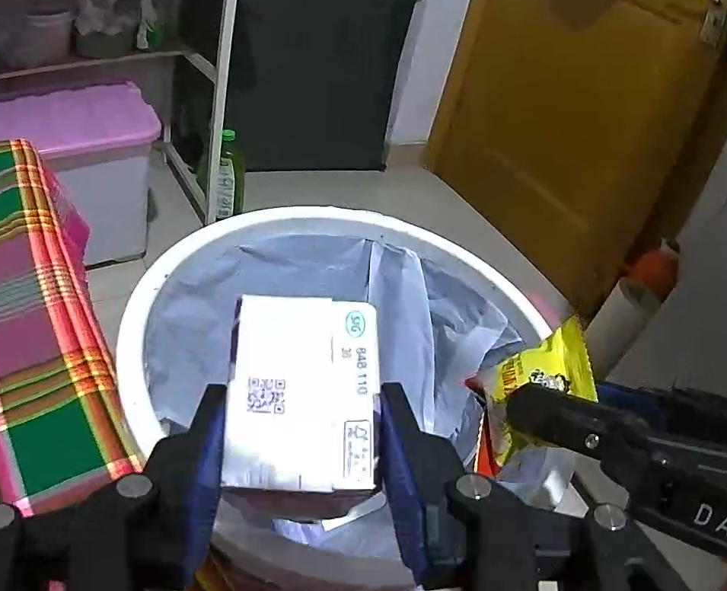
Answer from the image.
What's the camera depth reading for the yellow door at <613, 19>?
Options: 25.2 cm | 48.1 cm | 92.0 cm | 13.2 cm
92.0 cm
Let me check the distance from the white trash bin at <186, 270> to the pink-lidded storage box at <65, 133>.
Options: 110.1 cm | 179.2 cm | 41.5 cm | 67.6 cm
67.6 cm
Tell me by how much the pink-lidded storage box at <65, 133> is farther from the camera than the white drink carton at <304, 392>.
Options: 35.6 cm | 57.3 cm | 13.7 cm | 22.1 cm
57.3 cm
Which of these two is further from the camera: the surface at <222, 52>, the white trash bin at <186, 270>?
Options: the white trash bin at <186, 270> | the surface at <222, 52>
the surface at <222, 52>
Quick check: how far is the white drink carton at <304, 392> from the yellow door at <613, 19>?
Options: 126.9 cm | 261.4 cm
126.9 cm
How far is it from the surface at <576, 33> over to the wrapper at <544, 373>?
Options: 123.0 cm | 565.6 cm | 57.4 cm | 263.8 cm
123.0 cm
